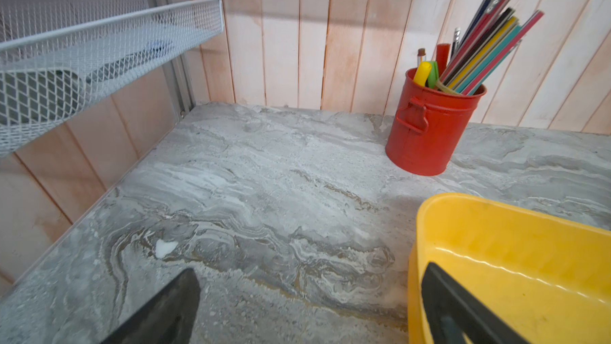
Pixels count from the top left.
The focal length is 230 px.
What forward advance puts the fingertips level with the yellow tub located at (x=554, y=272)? 7.4 cm.
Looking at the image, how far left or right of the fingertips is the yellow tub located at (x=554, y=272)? Right: 22.4 cm.
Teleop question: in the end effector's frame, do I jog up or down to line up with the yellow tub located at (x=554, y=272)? Down.
